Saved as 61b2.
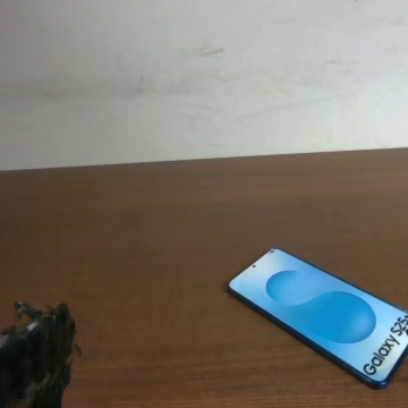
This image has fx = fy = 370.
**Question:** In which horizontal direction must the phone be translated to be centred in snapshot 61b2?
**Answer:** Left

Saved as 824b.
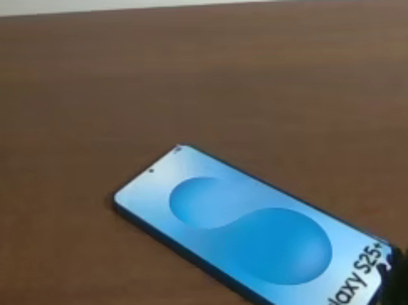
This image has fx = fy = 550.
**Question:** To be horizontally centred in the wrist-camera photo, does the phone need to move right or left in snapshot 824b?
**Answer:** Left

